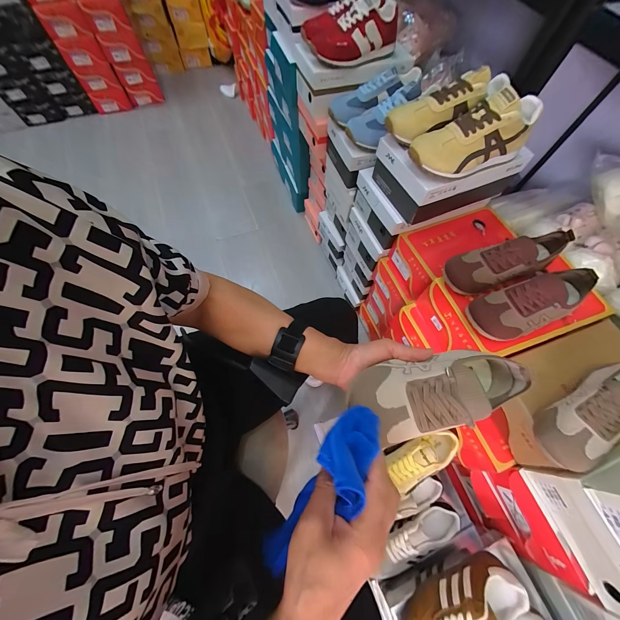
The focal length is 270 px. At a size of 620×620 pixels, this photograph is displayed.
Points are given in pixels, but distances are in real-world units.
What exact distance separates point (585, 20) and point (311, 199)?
85.7 cm

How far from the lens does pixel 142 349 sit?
0.730ft

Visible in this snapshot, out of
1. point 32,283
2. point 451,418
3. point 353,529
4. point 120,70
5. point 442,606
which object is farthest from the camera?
point 120,70

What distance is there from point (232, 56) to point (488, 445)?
213.0 centimetres

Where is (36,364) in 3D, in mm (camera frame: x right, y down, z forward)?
(-153, 30, 149)

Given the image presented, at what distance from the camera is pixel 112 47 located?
1.307m

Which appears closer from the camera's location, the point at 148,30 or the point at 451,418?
the point at 451,418

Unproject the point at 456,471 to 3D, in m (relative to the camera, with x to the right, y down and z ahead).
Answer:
(0.374, 0.413, 0.681)

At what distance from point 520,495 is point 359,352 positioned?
48.4 centimetres

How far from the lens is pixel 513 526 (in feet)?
1.778

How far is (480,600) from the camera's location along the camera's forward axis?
45.3cm

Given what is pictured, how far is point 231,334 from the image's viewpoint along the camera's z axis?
355mm

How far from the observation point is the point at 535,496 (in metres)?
0.483

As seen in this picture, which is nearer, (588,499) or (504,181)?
(588,499)

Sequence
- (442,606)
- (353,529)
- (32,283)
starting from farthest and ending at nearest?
(442,606), (353,529), (32,283)

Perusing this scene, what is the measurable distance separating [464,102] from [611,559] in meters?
0.776

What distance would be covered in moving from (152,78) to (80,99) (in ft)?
1.294

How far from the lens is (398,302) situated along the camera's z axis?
71.7 cm

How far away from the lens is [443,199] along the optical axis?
565mm

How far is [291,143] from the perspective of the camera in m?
1.114

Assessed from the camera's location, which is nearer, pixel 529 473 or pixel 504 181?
pixel 529 473

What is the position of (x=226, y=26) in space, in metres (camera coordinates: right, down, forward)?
(-0.438, -1.487, 1.395)

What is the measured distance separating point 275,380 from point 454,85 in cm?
60.2
